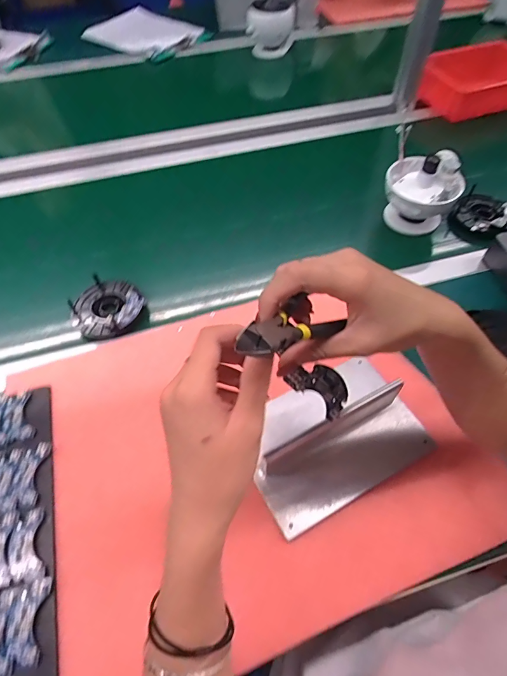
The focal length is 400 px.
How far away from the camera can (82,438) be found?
0.472 m

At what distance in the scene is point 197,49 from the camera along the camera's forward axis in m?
1.152

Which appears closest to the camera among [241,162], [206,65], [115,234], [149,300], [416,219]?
[416,219]

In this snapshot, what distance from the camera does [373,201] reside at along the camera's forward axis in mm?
801

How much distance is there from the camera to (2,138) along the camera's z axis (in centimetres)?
158.6

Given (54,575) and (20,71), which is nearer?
(54,575)

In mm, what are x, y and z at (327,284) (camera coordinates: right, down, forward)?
(46, -33, 244)

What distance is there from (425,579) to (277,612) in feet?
0.496

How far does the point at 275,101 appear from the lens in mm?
1192

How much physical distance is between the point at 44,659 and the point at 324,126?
0.994 meters

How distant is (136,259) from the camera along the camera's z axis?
36.85 inches

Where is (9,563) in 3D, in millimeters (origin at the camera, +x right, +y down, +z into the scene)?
(-241, 222, 390)

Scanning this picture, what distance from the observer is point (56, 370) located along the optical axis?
1.709ft

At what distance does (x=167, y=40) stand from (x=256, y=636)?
1.437 m

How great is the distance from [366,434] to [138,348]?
1.031 feet

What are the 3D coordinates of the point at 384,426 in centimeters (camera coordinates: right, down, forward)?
(15.5, 10.4, 46.7)

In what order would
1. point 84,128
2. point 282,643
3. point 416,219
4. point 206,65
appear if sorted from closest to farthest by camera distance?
1. point 282,643
2. point 416,219
3. point 206,65
4. point 84,128

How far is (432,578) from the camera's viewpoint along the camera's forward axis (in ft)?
1.293

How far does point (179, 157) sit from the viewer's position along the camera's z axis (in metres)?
0.820

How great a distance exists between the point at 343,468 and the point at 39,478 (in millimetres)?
335

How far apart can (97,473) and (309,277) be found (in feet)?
1.158

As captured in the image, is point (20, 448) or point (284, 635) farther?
point (20, 448)

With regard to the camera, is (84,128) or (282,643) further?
(84,128)
